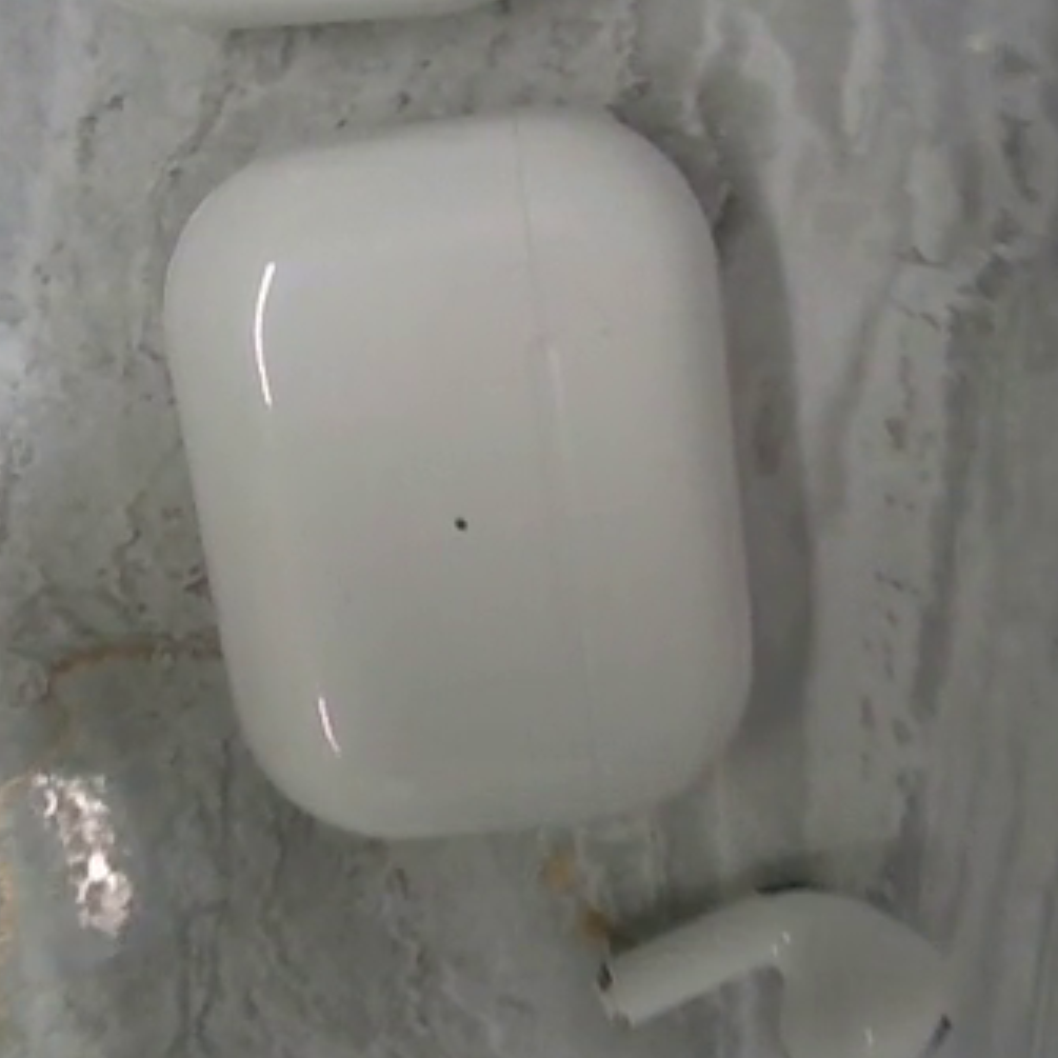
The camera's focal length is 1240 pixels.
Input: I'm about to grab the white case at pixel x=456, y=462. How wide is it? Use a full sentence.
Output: The span of the white case at pixel x=456, y=462 from edge to edge is 4.3 cm.
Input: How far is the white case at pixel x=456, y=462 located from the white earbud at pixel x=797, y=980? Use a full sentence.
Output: The real-world distance between the white case at pixel x=456, y=462 and the white earbud at pixel x=797, y=980 is approximately 6.4 cm.
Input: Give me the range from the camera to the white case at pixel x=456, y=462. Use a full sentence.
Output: Along the camera's viewing axis, the white case at pixel x=456, y=462 is 9.5 cm out.
